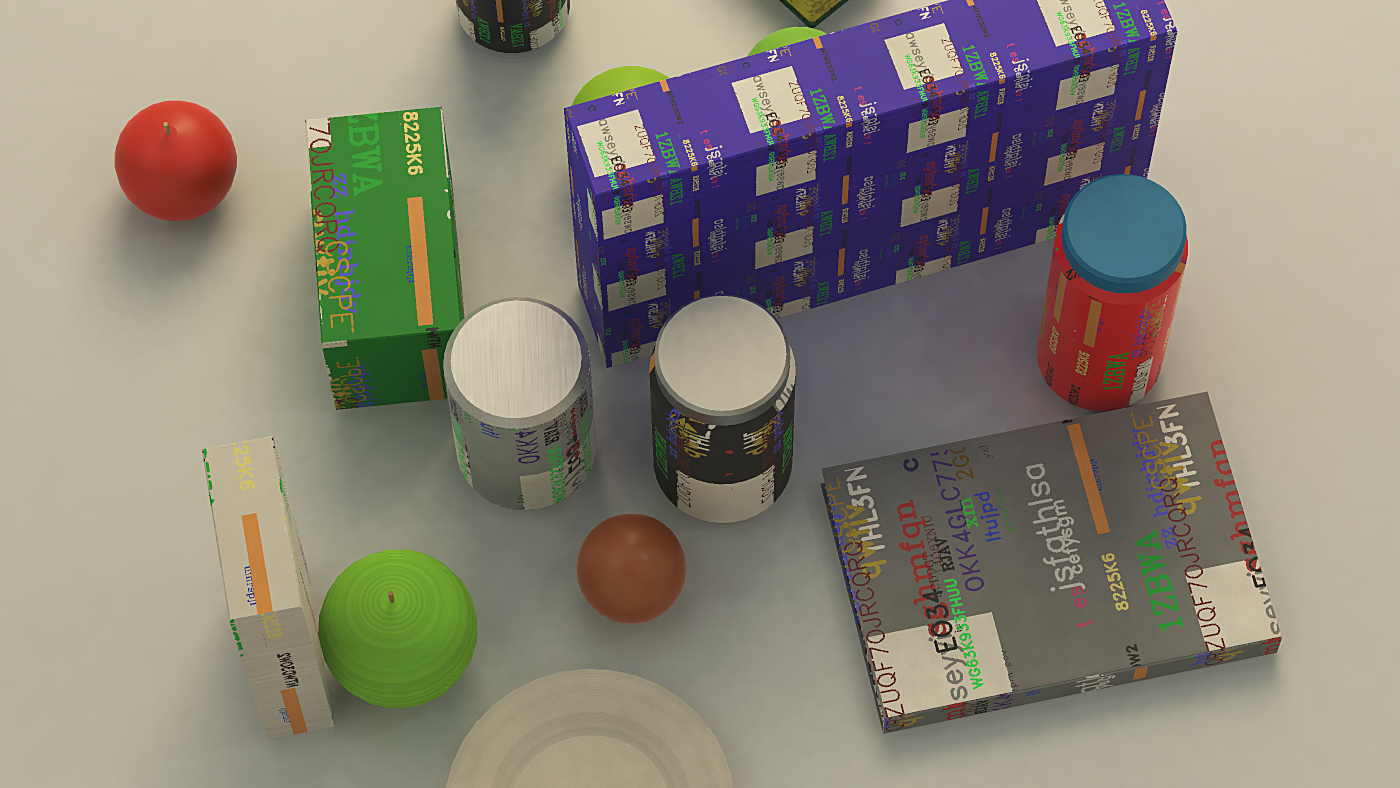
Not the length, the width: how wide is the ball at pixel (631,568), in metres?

0.06

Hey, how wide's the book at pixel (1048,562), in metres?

0.15

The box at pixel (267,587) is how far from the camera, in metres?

1.79

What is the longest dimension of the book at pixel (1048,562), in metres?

0.21

